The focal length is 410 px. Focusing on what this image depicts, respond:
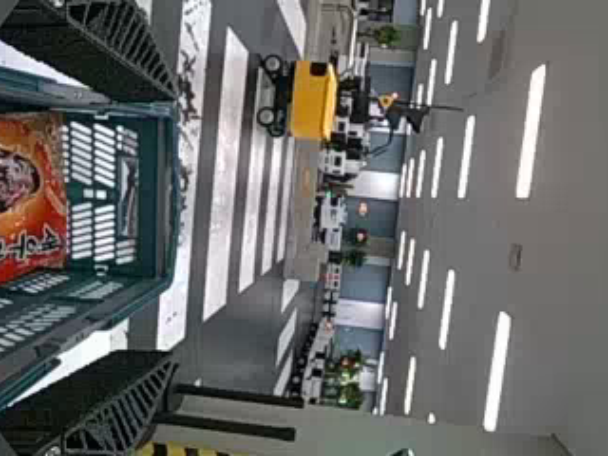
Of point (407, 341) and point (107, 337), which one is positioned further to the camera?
point (407, 341)

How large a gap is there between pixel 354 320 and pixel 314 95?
1137.9 centimetres

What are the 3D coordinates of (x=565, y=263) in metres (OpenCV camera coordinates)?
(1.962, 0.265, 2.950)

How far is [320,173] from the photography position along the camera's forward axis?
30.716 ft

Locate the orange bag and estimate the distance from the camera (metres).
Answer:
(31, 204), 0.405 metres

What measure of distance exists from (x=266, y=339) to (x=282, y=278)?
1.078m

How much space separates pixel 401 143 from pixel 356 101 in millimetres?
5053

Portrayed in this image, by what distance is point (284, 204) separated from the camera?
6039 mm

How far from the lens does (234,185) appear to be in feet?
12.051

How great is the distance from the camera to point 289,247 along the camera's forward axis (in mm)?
6839

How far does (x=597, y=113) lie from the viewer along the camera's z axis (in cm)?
274.8

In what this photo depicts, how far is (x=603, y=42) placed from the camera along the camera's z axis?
9.176 feet

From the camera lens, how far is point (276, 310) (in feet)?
21.201

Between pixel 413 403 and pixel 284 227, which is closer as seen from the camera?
pixel 284 227

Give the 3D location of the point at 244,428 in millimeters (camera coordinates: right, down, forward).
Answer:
(-334, 1133, 2348)

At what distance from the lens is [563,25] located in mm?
3480

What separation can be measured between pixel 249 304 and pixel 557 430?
3.111 m

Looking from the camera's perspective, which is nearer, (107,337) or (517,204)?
(107,337)
